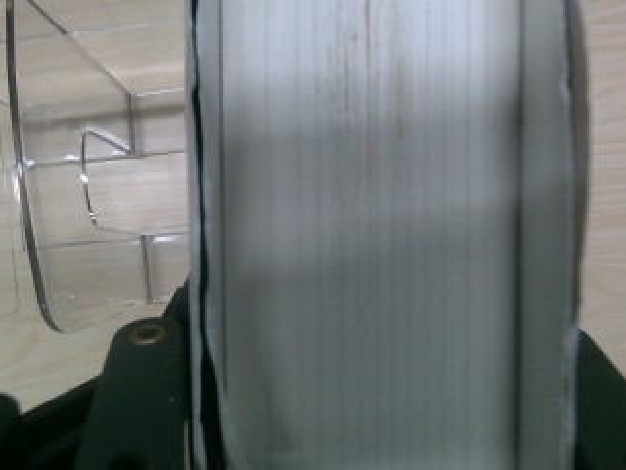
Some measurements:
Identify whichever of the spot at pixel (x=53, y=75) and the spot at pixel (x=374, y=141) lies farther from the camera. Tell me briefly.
Probably the spot at pixel (x=53, y=75).
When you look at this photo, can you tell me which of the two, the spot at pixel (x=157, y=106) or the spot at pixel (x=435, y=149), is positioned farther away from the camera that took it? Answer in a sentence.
The spot at pixel (x=157, y=106) is deeper.
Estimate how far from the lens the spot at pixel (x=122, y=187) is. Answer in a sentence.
It's roughly 277 millimeters from the lens.
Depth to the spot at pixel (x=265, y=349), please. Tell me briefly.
Depth: 64 millimeters.
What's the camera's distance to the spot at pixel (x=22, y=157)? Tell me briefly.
149 millimeters.
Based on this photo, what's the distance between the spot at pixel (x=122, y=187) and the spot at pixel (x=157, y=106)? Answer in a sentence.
My estimate is 59 millimeters.
